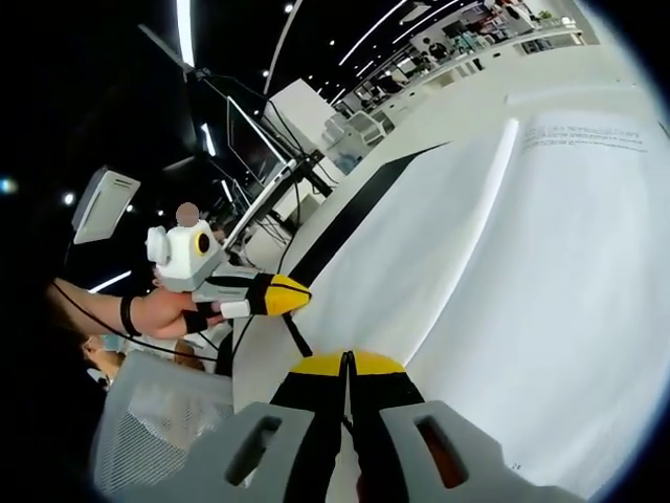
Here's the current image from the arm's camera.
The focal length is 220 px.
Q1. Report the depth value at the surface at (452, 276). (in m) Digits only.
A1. 0.116

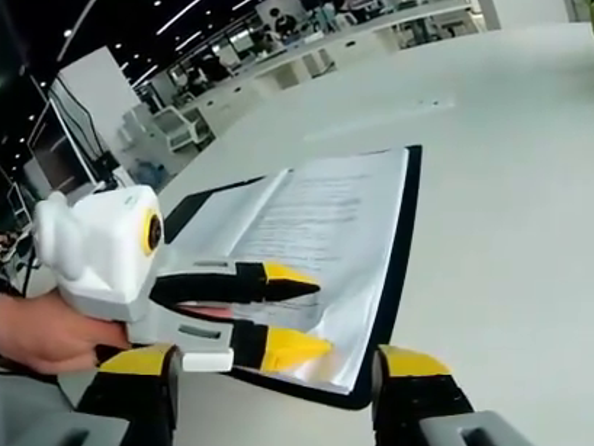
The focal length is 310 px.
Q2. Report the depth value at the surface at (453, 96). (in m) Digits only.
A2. 0.439

